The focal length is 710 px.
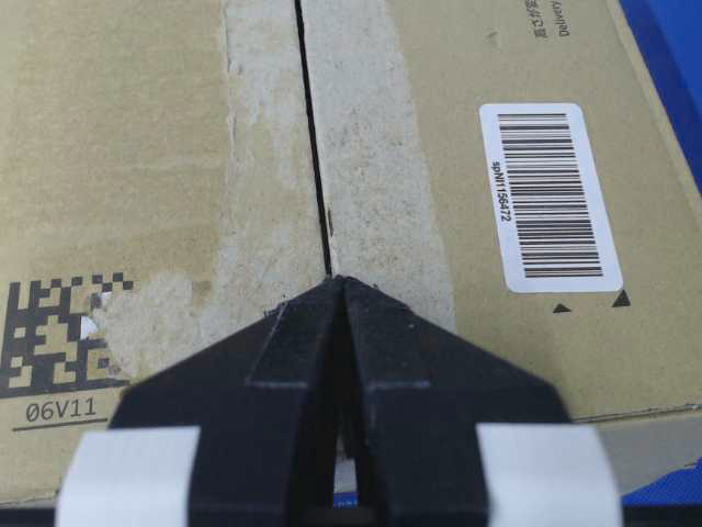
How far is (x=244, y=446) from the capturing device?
0.271 feet

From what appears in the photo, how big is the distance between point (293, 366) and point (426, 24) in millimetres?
147

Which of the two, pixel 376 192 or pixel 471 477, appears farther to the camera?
pixel 376 192

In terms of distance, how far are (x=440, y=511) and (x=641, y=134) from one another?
157 mm

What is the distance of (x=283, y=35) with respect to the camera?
8.56 inches

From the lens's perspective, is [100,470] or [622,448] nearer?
[100,470]

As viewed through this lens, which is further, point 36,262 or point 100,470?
point 36,262

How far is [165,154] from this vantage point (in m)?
0.197

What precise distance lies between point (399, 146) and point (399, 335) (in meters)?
0.091

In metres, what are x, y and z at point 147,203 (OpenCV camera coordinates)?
(-0.053, -0.019, 0.189)

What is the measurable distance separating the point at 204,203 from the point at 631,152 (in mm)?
118

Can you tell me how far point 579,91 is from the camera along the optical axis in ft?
0.680

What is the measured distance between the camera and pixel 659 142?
200 mm

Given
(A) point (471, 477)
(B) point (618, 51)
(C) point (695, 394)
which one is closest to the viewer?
(A) point (471, 477)

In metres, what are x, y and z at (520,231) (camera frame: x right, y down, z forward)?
(0.045, -0.011, 0.185)

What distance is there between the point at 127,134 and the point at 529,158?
0.112m

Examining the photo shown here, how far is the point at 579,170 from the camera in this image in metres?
0.194

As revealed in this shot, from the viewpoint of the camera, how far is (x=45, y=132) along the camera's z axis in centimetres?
20.0

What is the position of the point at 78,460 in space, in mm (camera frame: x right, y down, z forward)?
(-30, 21, 79)

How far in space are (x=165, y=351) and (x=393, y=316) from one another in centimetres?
6.7

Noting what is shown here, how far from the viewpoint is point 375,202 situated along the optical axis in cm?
18.8

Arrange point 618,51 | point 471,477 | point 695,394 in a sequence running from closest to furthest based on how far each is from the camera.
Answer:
point 471,477 < point 695,394 < point 618,51

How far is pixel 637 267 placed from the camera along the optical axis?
181 millimetres
